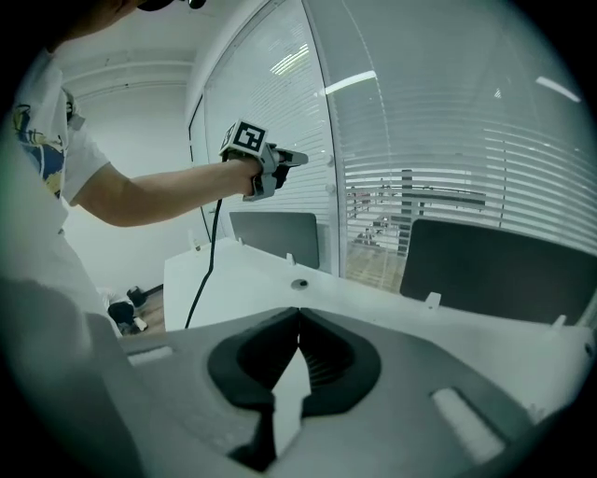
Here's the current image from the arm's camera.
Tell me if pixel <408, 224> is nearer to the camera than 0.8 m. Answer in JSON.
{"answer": true}
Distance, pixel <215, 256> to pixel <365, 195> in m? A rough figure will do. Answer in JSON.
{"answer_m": 0.91}
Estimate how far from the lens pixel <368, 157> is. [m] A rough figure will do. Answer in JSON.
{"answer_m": 0.35}
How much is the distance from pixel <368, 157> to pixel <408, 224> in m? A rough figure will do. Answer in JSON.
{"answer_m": 0.22}
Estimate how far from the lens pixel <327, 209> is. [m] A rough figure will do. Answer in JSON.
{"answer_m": 0.48}
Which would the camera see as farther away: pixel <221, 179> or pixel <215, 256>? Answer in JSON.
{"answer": "pixel <215, 256>"}
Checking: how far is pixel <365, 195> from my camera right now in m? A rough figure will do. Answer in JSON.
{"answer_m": 0.39}
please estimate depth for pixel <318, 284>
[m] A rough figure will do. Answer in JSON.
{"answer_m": 0.49}
